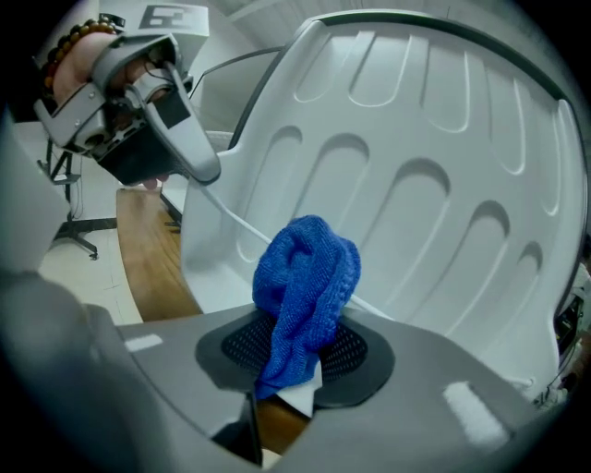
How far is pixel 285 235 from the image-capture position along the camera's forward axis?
0.093 meters

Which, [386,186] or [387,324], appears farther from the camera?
[386,186]

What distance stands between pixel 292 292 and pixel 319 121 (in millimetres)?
139

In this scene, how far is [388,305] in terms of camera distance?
89 millimetres

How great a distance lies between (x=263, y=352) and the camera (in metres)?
0.081

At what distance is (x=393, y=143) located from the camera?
0.258 feet

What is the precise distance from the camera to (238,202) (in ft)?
0.484

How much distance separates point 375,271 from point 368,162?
80 mm

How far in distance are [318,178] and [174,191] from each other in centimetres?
52.8

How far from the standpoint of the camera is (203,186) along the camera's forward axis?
0.111 m

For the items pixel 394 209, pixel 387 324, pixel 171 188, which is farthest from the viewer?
pixel 171 188

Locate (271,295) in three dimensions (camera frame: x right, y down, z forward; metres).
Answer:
(-0.016, 0.040, 0.086)

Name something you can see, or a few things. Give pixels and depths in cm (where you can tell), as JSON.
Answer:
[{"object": "blue cloth", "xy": [304, 283], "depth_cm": 8.0}, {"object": "ribbed white door liner", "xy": [434, 184]}]

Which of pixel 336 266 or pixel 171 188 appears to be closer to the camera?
pixel 336 266

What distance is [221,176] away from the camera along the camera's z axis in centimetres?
12.2

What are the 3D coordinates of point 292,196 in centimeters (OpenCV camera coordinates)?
(-0.4, -3.4, 12.2)

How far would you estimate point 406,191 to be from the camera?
80 mm
